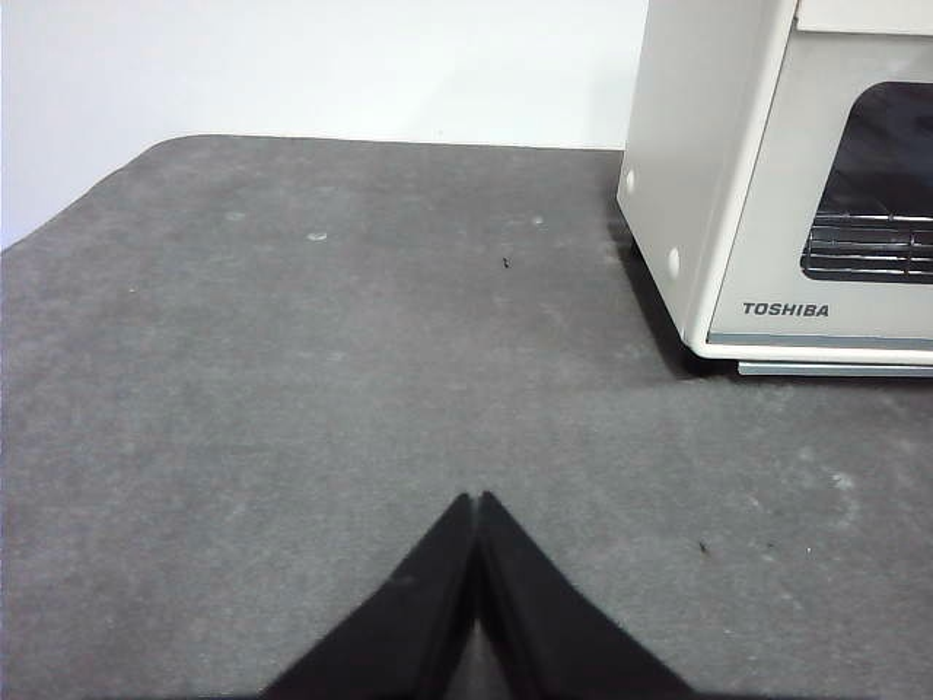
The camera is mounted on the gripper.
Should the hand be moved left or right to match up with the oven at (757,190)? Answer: right
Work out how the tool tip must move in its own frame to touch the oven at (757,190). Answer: right by 11.9 cm, up by 3.6 cm, forward by 18.7 cm
